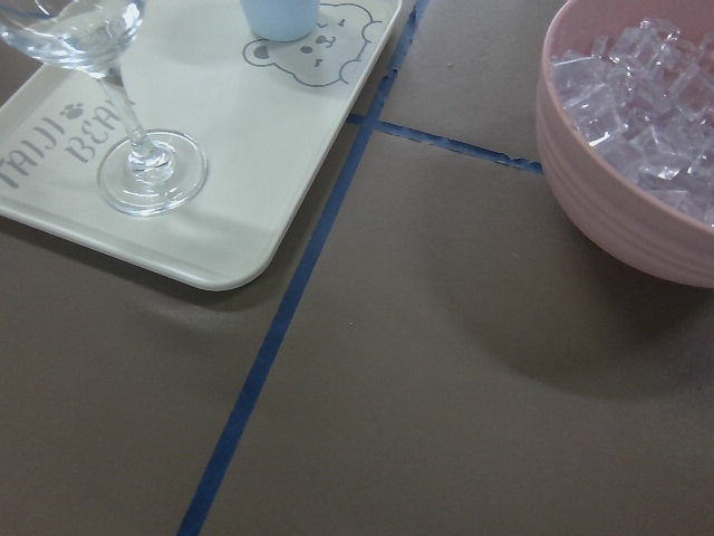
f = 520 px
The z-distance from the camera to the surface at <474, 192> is 13.5 inches.
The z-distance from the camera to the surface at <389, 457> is 10.3 inches.
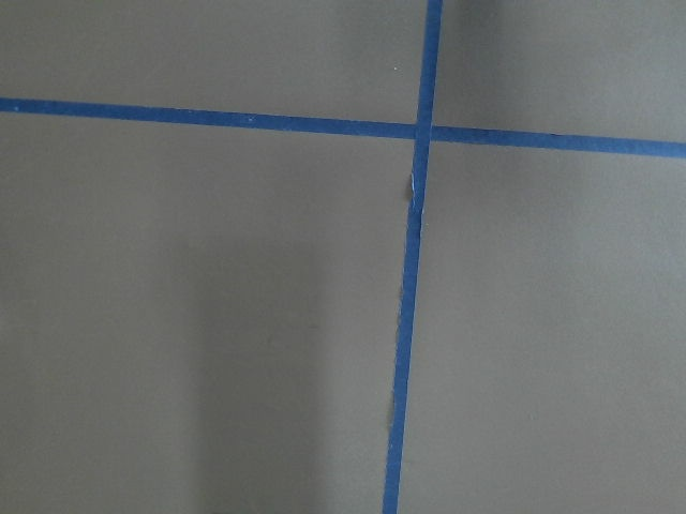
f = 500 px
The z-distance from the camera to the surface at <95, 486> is 14.0 inches.
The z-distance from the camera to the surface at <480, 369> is 13.3 inches.
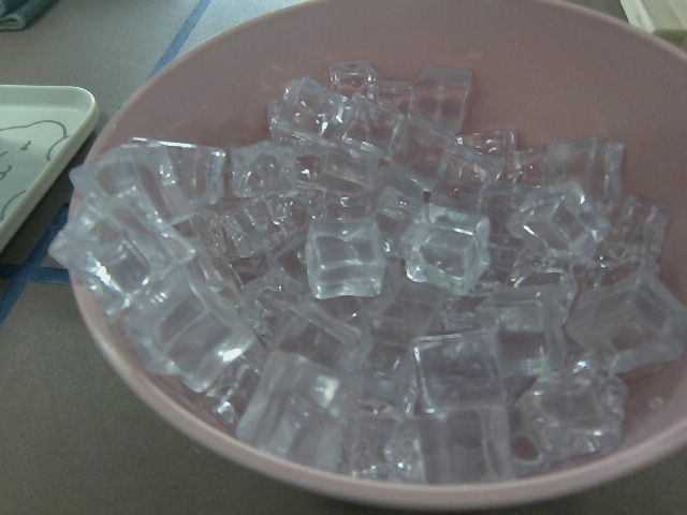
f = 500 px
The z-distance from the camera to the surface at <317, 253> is 6.7 inches.
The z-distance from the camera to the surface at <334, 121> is 8.1 inches.
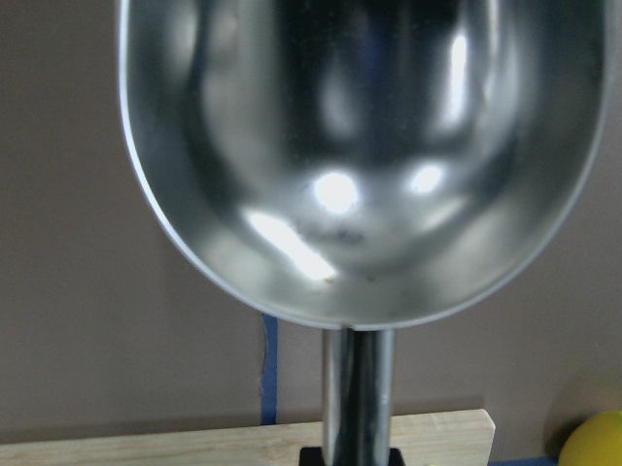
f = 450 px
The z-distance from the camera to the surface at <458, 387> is 11.9 inches.
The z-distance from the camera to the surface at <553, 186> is 5.1 inches.
